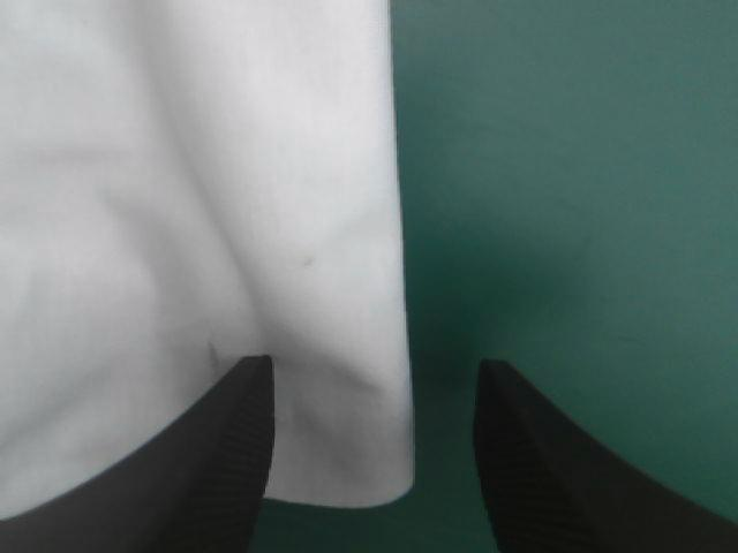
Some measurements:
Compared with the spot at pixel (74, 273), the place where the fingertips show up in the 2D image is lower.
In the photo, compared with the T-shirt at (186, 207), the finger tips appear lower.
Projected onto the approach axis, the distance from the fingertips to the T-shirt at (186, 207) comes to 1.7 centimeters.
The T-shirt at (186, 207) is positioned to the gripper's left.
